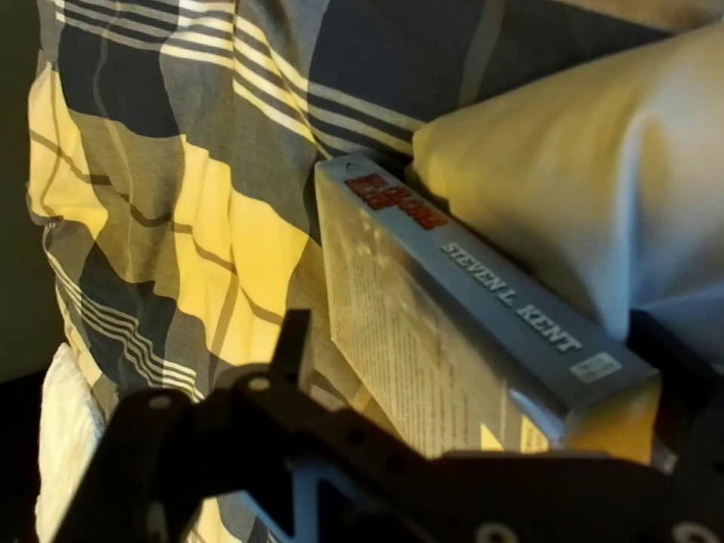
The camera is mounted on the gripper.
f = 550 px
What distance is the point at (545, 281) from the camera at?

Estimated at 0.167 metres.

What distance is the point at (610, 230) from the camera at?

Estimated at 0.147 metres.

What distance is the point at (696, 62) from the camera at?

Estimated at 0.136 metres.

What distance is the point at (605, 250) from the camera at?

Estimated at 0.149 metres.

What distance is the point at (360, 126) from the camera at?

Estimated at 0.262 metres.

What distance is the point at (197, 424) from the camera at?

Estimated at 0.109 metres.

